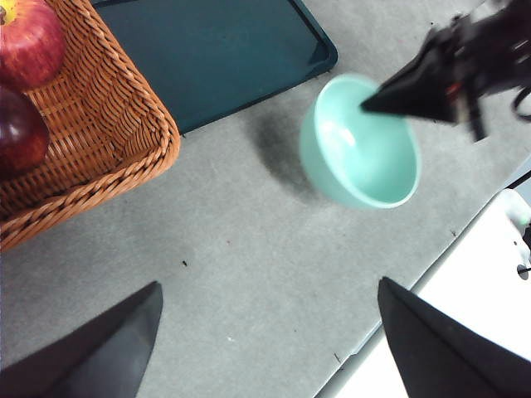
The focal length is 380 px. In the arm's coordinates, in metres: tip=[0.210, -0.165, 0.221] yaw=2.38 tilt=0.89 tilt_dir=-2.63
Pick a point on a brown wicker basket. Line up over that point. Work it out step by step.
Brown wicker basket: pixel (114, 134)
Going straight down, the gripper lands at: (185, 351)
Gap right in the picture ≈ -0.080 m
Gap up in the picture ≈ 0.163 m
Picture right, in the arm's axes = (cos(yaw), sin(yaw)) = (cos(2.38), sin(2.38)) = (-0.724, 0.690)
Picture up, in the arm's axes = (-sin(yaw), cos(yaw)) = (-0.690, -0.724)
Move = gap right × picture right + gap up × picture up = -0.080 × (-0.724, 0.690) + 0.163 × (-0.690, -0.724) = (-0.055, -0.173) m
New position = tip + move = (0.210, -0.165) + (-0.055, -0.173) = (0.155, -0.338) m
Length of the move = √((-0.055)² + (-0.173)²) = 0.182 m
Already lined up (within 0.02 m)? 0.182 ≥ 0.02, so no
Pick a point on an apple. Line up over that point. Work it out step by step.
Apple: pixel (25, 136)
Going straight down, the gripper lands at: (185, 351)
Gap right in the picture ≈ -0.127 m
Gap up in the picture ≈ 0.120 m
Picture right, in the arm's axes = (cos(yaw), sin(yaw)) = (cos(2.38), sin(2.38)) = (-0.724, 0.690)
Picture up, in the arm's axes = (-sin(yaw), cos(yaw)) = (-0.690, -0.724)
Move = gap right × picture right + gap up × picture up = -0.127 × (-0.724, 0.690) + 0.120 × (-0.690, -0.724) = (0.009, -0.175) m
New position = tip + move = (0.210, -0.165) + (0.009, -0.175) = (0.219, -0.340) m
Length of the move = √(0.009² + (-0.175)²) = 0.175 m
Already lined up (within 0.02 m)? 0.175 ≥ 0.02, so no
